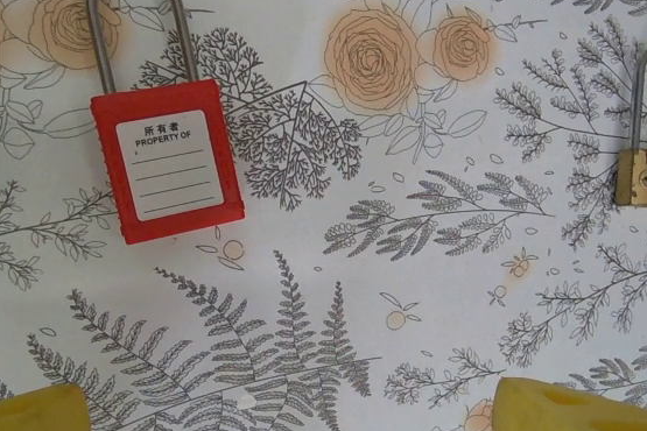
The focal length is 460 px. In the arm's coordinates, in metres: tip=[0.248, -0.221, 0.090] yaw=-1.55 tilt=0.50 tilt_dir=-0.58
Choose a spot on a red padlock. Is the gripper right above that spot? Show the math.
Red padlock: at (168, 157)
Spot straight below the gripper: (224, 324)
Offset right in the picture ≈ -0.020 m
Offset up in the picture ≈ 0.057 m
Picture right, in the arm's axes = (cos(yaw), sin(yaw)) = (cos(-1.55), sin(-1.55)) = (0.021, -1.000)
Picture up, in the arm's axes = (-sin(yaw), cos(yaw)) = (1.000, 0.021)
Move = offset right × picture right + offset up × picture up = -0.020 × (0.021, -1.000) + 0.057 × (1.000, 0.021) = (0.057, 0.021) m
New position = tip + move = (0.248, -0.221) + (0.057, 0.021) = (0.305, -0.200) m
Length of the move = √(0.057² + 0.021²) = 0.061 m
Lined up (within 0.02 m)? 0.061 ≥ 0.02, so no
